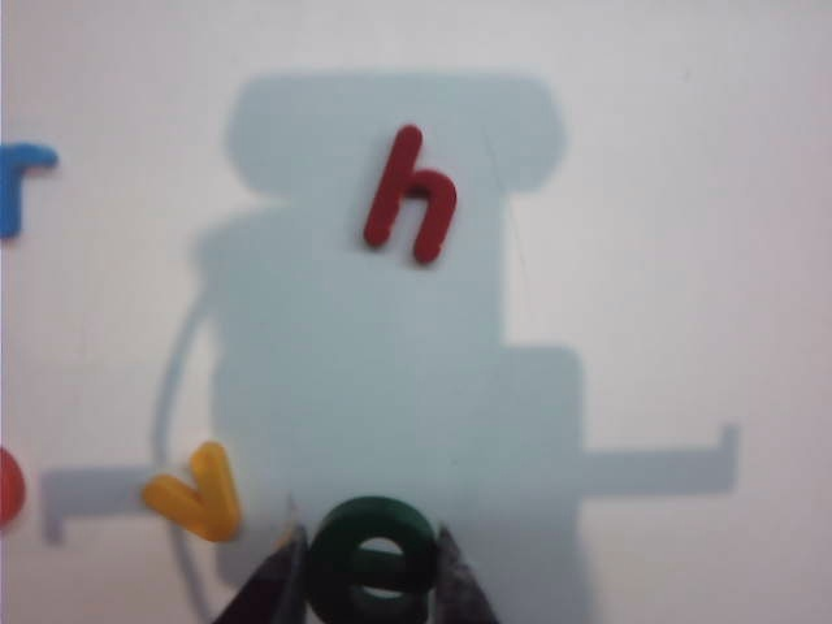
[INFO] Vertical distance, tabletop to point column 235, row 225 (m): 0.000
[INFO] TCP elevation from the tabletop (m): 0.065
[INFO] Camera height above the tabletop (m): 0.158
